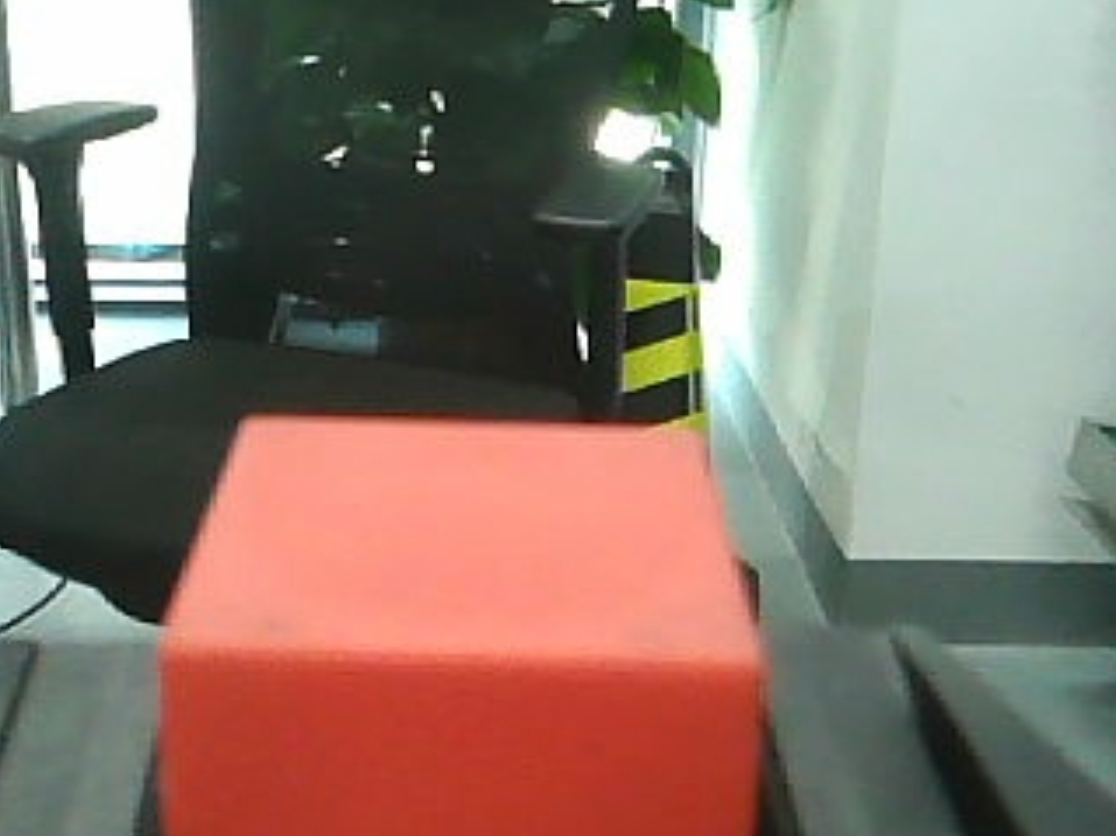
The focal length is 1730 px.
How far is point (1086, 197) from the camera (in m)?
1.895
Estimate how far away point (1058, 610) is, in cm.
205.7
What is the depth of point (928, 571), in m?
2.050
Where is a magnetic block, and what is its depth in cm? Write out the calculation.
Pixel: (463, 659)
Endpoints: (162, 774), (753, 788)
Size in the image = sqrt((753 - 162)^2 + (788 - 774)^2) = 591 px
Actual size: about 2.9 cm
Depth = focal length * actual size / size in the image = 1730 * 2.9 / 591 = 8.5 cm
